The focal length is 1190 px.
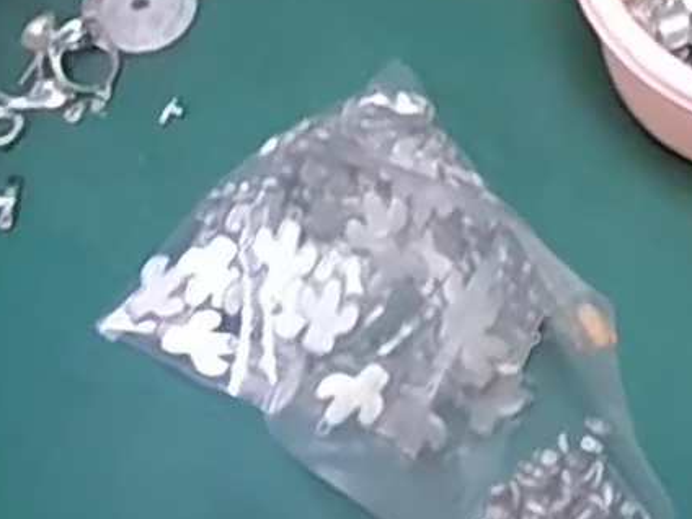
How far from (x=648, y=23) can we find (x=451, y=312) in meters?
0.142

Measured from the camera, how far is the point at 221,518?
40.9cm

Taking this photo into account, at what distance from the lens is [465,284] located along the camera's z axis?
15.96 inches

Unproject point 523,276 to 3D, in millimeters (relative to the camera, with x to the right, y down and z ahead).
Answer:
(61, 6, 411)

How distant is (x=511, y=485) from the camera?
396mm

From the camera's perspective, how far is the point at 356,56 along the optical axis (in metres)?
0.475

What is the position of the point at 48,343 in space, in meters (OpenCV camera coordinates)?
(-0.101, 0.029, 0.436)

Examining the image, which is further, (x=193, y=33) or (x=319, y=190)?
(x=193, y=33)

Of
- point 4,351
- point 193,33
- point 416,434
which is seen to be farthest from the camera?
point 193,33

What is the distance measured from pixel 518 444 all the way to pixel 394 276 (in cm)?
7.1

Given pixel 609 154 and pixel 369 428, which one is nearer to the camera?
pixel 369 428

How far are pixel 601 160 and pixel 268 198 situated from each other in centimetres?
12.9

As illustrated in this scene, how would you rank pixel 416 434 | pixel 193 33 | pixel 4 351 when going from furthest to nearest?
pixel 193 33 > pixel 4 351 > pixel 416 434

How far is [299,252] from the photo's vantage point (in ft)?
1.353

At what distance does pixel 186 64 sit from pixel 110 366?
12.2 cm

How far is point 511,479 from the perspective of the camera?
397mm

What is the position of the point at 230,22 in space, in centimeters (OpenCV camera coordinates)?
(-4.5, -9.4, 48.1)

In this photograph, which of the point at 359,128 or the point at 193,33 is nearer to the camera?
the point at 359,128

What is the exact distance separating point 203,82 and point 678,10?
18.6 centimetres

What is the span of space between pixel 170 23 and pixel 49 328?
12.9 cm

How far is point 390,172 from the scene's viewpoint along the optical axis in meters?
0.414

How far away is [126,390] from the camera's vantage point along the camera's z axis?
1.397ft

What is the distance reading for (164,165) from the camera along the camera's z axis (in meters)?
0.455
